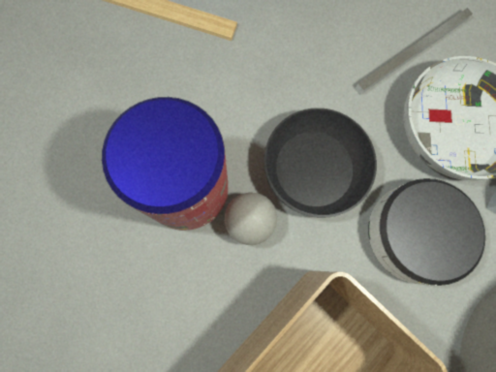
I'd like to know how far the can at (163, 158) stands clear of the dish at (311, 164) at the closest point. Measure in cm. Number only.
3.1
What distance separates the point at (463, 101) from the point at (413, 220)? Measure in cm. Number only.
13.7
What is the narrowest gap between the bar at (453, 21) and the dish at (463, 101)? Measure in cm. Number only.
2.5
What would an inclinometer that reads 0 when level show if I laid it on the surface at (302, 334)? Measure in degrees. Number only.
0
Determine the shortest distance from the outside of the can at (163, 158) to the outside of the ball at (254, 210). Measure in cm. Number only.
0.5
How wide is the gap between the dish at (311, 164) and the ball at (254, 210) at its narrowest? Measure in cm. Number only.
0.6
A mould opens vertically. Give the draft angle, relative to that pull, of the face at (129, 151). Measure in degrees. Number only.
90
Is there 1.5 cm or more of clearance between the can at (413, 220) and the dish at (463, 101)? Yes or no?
no
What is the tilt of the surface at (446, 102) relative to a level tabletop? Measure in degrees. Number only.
0
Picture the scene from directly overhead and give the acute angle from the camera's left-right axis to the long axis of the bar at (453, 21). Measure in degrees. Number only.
36
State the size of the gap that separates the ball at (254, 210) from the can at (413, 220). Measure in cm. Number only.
8.1
